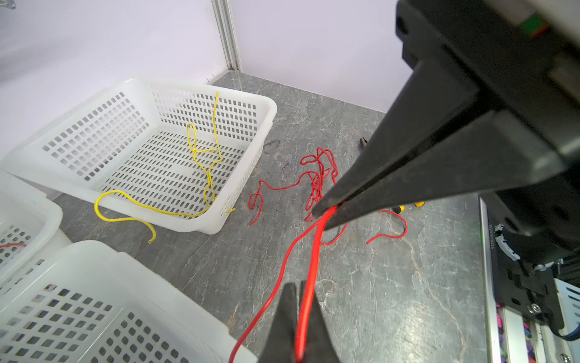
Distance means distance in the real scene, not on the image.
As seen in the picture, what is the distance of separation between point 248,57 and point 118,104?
1.336 feet

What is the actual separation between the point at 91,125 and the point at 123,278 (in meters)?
0.326

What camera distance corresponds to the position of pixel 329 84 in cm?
61.4

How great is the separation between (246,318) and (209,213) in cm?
14.1

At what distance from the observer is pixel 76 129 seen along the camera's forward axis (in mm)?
359

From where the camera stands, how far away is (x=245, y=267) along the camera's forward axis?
0.997ft

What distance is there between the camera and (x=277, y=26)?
1.870 ft

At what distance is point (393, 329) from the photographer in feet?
0.852

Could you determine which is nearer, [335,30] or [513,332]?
[513,332]

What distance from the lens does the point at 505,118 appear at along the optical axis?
2.21 inches

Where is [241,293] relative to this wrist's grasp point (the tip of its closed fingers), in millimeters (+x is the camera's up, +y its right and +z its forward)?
(-98, -72, 190)

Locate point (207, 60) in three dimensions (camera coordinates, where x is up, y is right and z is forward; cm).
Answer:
(34.1, -26.7, 63.0)

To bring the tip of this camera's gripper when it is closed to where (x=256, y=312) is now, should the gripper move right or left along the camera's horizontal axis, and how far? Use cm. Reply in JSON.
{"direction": "left", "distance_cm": 4.9}

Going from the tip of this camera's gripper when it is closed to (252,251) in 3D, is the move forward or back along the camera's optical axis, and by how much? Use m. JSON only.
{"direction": "forward", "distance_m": 0.225}

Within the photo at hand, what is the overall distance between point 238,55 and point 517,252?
0.806m

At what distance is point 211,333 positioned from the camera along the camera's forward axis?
0.571 feet

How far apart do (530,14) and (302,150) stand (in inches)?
15.66

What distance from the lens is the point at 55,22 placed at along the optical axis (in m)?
0.343

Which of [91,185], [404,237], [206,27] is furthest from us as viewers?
[206,27]

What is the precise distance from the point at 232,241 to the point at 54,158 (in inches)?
12.66

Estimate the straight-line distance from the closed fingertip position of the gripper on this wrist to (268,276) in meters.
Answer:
0.221

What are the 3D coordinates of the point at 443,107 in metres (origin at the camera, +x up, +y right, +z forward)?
(0.021, 0.047, 0.063)

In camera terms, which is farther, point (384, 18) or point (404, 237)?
point (384, 18)

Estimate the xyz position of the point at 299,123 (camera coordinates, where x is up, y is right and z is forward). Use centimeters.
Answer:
(12.8, 1.5, 50.4)

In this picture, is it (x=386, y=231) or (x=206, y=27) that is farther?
(x=206, y=27)

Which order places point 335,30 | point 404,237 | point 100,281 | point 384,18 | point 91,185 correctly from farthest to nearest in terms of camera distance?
point 335,30
point 384,18
point 91,185
point 404,237
point 100,281

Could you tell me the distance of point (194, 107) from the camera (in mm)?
434
